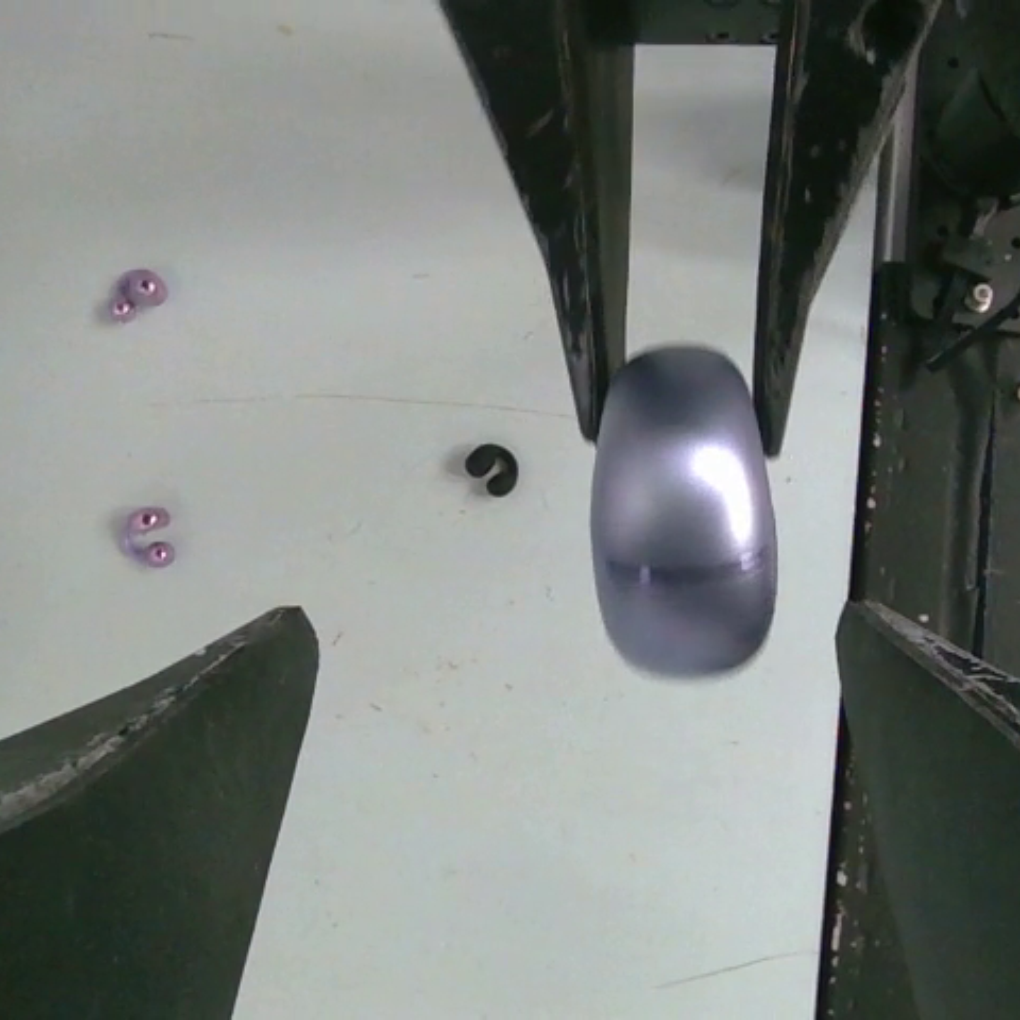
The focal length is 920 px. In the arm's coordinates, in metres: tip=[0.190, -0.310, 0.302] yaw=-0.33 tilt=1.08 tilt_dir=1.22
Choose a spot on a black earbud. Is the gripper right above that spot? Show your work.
Black earbud: at (491, 462)
Spot straight below the gripper: (561, 681)
Gap right in the picture ~ -0.033 m
Gap up in the picture ~ 0.104 m
Picture right, in the arm's axes = (cos(yaw), sin(yaw)) = (cos(-0.33), sin(-0.33)) = (0.946, -0.324)
Picture up, in the arm's axes = (-sin(yaw), cos(yaw)) = (0.324, 0.946)
Move = gap right * picture right + gap up * picture up = -0.033 * (0.946, -0.324) + 0.104 * (0.324, 0.946) = (0.002, 0.109) m
Target = tip + move = (0.190, -0.310) + (0.002, 0.109) = (0.192, -0.201) m
Length of the move = sqrt(0.002**2 + 0.109**2) = 0.109 m
Lined up (within 0.02 m)? 0.109 >= 0.02, so no
